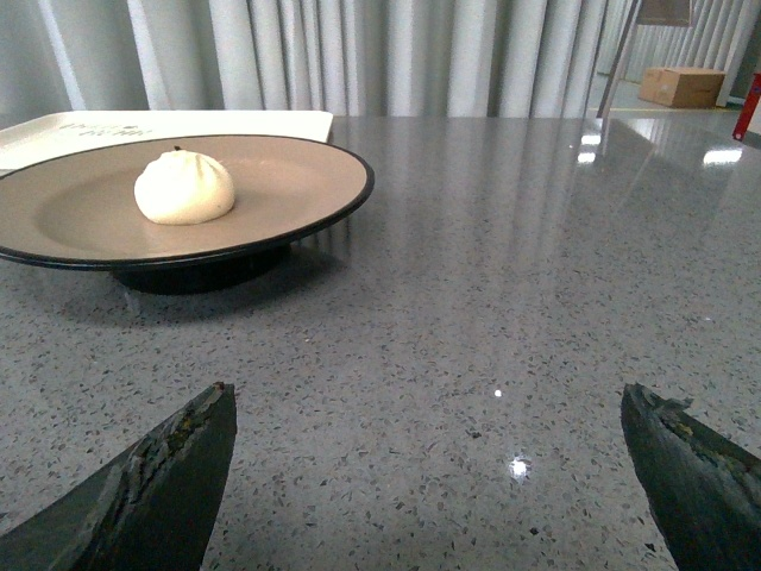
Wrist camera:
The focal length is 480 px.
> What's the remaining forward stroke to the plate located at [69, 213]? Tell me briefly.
197 mm along the approach axis.
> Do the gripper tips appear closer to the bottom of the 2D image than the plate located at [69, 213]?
Yes.
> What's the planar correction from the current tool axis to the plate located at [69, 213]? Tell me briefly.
It's 200 mm to the left and 33 mm down.
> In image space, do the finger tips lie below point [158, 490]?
No.
